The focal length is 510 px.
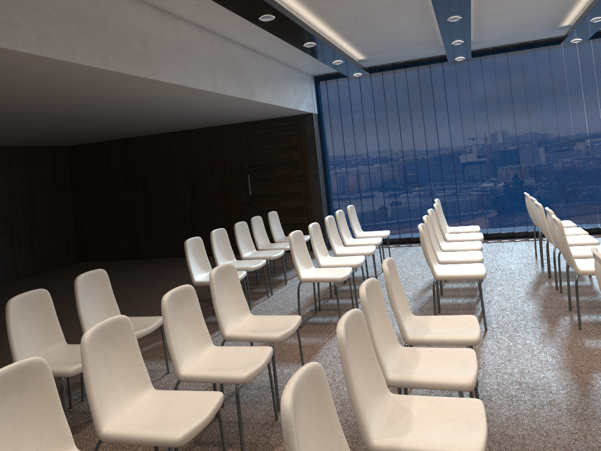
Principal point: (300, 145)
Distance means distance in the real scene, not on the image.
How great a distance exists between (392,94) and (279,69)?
2279 millimetres

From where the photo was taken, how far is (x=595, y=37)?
7975 millimetres

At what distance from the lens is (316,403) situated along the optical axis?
1.75m

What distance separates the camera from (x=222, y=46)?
599 cm

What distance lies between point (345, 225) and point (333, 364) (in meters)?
3.16

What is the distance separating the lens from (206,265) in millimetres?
5704

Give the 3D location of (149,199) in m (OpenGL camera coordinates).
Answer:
(-3.00, -1.06, -10.25)

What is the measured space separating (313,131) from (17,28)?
249 inches

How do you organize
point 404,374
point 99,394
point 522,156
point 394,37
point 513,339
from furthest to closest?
point 522,156 > point 394,37 > point 513,339 > point 404,374 > point 99,394

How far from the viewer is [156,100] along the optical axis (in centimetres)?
587

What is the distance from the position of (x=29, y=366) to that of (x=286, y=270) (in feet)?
19.1

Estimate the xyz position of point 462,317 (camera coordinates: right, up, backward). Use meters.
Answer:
(1.05, -1.12, -3.34)

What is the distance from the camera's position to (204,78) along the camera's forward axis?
5500 millimetres

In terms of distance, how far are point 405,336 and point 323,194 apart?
6171 millimetres

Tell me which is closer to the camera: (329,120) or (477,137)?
(477,137)

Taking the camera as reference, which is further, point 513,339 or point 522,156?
point 522,156

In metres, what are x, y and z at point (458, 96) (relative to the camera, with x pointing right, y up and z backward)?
(2.65, 0.83, -8.65)

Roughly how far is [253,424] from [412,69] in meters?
6.83

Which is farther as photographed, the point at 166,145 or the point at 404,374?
the point at 166,145

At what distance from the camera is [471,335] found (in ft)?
9.89

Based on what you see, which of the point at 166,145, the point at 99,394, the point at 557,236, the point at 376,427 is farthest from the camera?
the point at 166,145

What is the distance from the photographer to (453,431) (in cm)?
204

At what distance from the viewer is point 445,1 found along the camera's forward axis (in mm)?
4729
